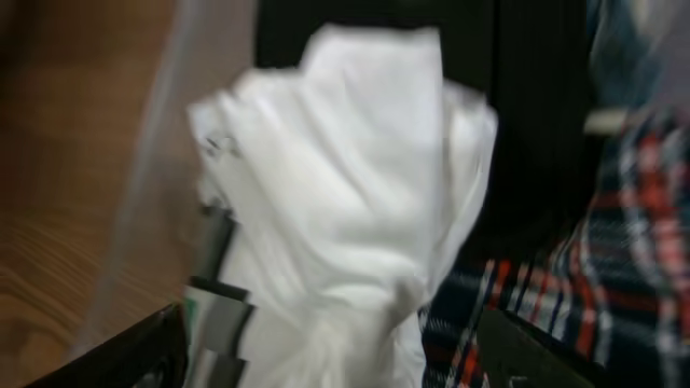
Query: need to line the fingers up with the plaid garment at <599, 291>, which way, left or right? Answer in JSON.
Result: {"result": "right"}
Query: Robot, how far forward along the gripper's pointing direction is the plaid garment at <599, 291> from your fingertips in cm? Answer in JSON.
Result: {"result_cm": 3.6}
